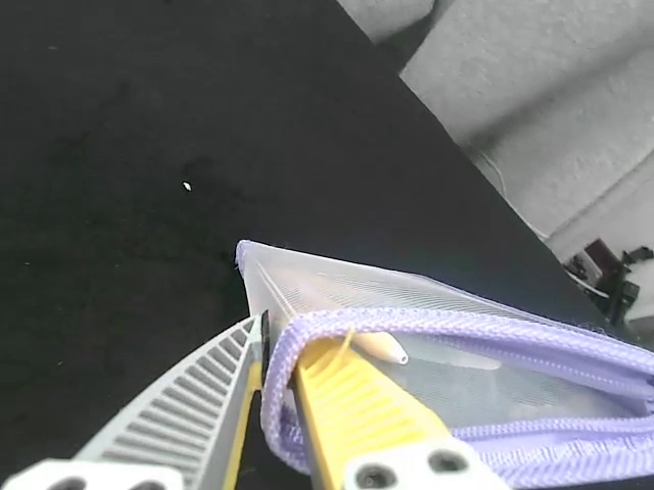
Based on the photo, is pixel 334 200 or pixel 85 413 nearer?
pixel 85 413

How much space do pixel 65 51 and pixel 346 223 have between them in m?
0.22

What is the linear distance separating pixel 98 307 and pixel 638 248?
1071mm

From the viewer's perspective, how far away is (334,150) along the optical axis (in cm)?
37.3

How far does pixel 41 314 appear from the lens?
0.24 meters

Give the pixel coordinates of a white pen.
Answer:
[380, 349]

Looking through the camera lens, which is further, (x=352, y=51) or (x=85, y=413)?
(x=352, y=51)

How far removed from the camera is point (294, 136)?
361 mm

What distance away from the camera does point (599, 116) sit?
517 mm

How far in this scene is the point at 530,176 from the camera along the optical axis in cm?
58.0

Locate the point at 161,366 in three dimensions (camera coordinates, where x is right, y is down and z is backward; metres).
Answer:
(-0.084, 0.071, -0.257)

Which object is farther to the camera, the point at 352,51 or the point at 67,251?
the point at 352,51

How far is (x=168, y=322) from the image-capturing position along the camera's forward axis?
0.876 ft

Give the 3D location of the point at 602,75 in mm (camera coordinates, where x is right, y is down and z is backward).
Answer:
(307, -174, -495)

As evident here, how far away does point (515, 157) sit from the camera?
592mm

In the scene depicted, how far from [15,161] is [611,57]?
543 mm

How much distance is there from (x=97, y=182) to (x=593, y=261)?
3.463ft

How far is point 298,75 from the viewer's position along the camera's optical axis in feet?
1.27
